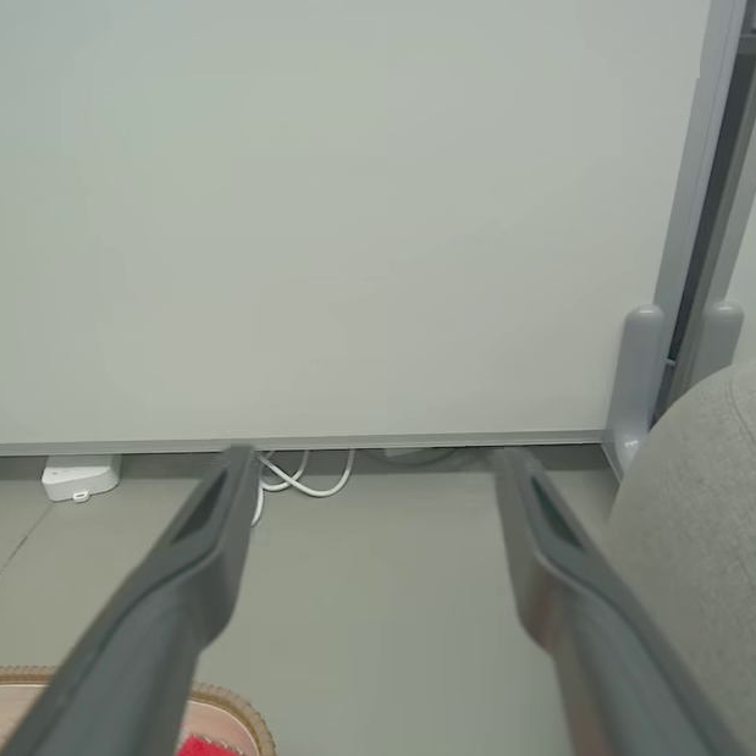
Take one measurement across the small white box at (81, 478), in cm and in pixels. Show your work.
True span ≈ 10.0 cm
Edges: (42, 478), (119, 478)
Apparent span = 119 − 42 = 77 px
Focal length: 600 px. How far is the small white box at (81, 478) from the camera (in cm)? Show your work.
Distance = focal length × true span / apparent span = 600 × 10.0 / 77 = 77.9 cm
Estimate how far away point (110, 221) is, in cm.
59.6
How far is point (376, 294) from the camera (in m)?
0.627
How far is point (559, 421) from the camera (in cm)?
71.2
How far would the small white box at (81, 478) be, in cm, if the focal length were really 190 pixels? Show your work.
Distance = focal length × true span / apparent span = 190 × 10.0 / 77 = 24.7 cm
